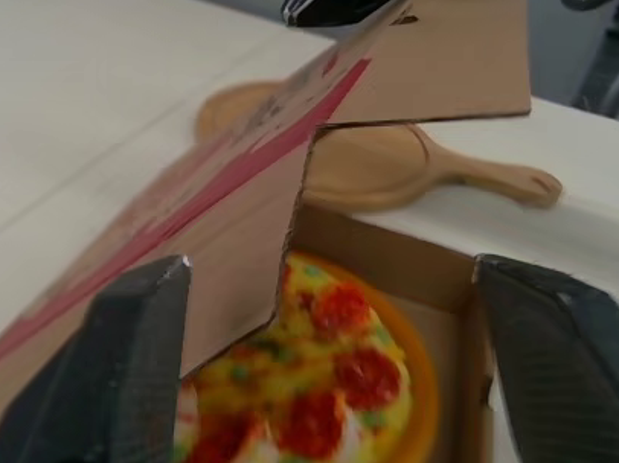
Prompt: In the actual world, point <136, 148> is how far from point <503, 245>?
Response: 27.3 cm

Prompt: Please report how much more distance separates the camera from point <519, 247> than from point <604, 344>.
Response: 35.3 cm

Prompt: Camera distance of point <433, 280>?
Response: 33.4 cm

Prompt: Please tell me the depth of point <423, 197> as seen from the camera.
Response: 45.4 cm

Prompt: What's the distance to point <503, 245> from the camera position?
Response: 42.2 cm

